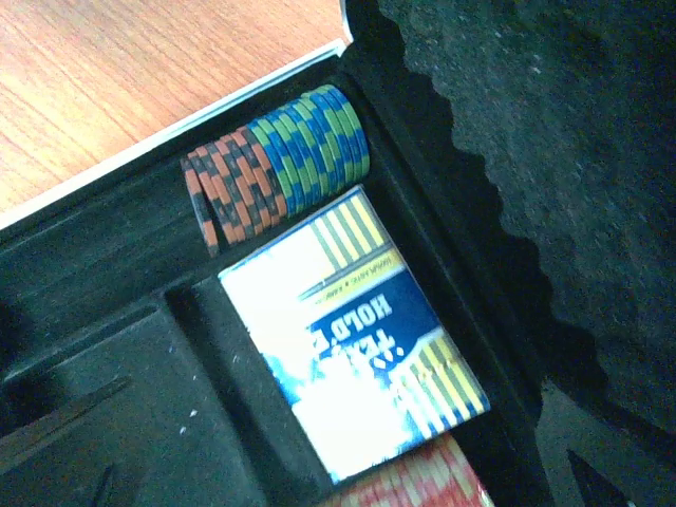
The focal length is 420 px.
Between pixel <297, 95> and pixel <331, 275>, how far is it in m? No need to be exact.

About 0.07 metres.

How far back from the lens is pixel <331, 275> in m? No need to be exact.

0.15 metres, roughly.

what depth is pixel <297, 95> at
Use m. No need to be exact.

Maybe 0.17 metres.

Judge whether pixel <596, 185> lies more than 0.17 metres away from the camera.

No

Depth to pixel <230, 240>, please. Use m. No need to be exact.

0.16 metres from the camera.

